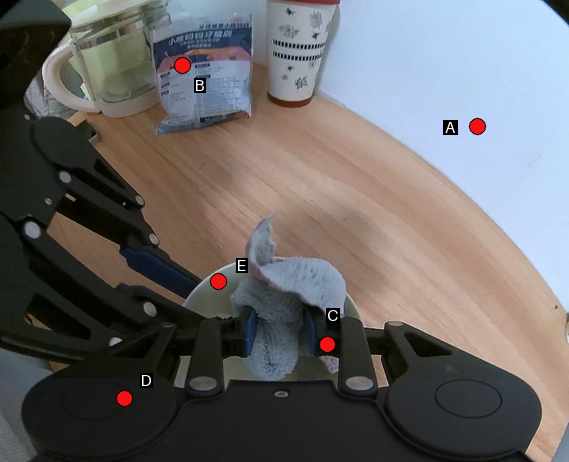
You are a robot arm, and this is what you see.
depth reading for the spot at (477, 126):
21.2 centimeters.
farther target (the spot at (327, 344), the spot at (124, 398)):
The spot at (327, 344).
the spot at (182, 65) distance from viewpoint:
24.2 centimeters.
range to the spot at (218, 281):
15.2 centimeters.
